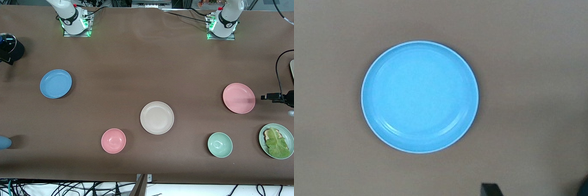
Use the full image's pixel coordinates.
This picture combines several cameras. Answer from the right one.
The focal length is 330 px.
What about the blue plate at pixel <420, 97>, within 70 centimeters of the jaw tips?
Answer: Yes.
